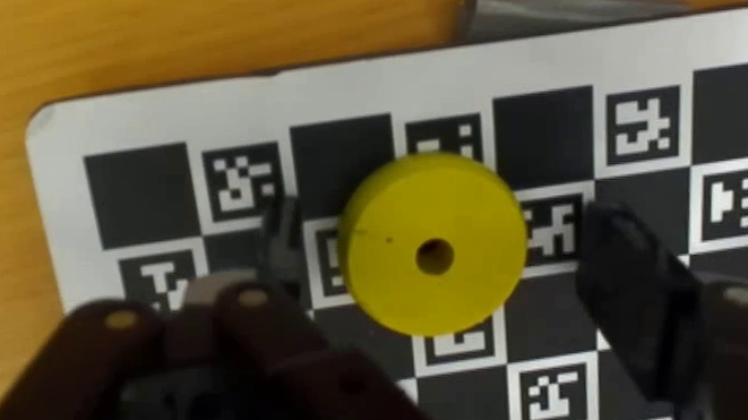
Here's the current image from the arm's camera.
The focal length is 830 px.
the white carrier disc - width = No white carrier disc in this image.
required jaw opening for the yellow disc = 3.7cm.
